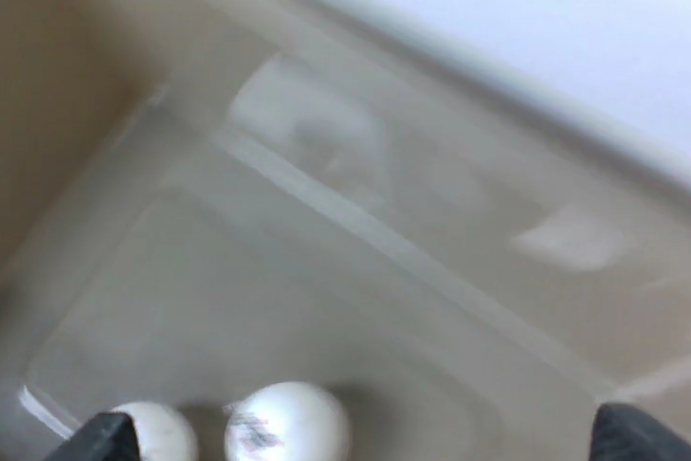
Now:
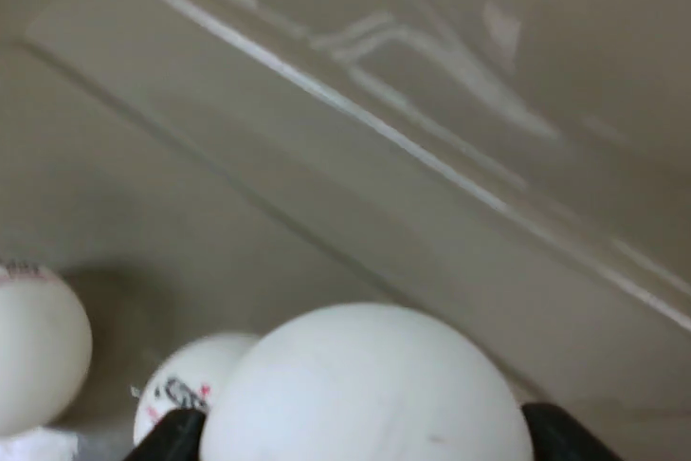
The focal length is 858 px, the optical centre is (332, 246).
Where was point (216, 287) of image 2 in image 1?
[294, 344]
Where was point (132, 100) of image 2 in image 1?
[241, 227]
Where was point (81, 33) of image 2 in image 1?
[209, 185]
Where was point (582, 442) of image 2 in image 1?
on the gripper
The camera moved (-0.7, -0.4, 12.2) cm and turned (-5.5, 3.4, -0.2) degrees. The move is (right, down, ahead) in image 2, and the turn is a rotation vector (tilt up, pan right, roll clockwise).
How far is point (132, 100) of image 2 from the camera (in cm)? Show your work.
Match in image 1: (241, 227)
Lens distortion: small
Corrected for the turn = (241, 227) rotated by (5.5, -3.4, 0.2) degrees = (188, 143)
Shift in x = 188 - 132 = 56 px
Pixels from centre = 188 - 332 = -144 px
Depth = (focal length × move right - pixels from centre × move ahead) / shift = (858 × (-0.7) - (-144) × 12.2) / 56 = (-600.6 - (-1756.8)) / 56 = 1156.2 / 56 = 20.6 cm
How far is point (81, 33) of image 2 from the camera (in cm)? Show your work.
Match in image 1: (209, 185)
Lens distortion: small
Corrected for the turn = (209, 185) rotated by (5.5, -3.4, 0.2) degrees = (155, 100)
Shift in x = 155 - 81 = 74 px
Pixels from centre = 155 - 332 = -177 px
Depth = (focal length × move right - pixels from centre × move ahead) / shift = (858 × (-0.7) - (-177) × 12.2) / 74 = (-600.6 - (-2159.4)) / 74 = 1558.8 / 74 = 21.1 cm
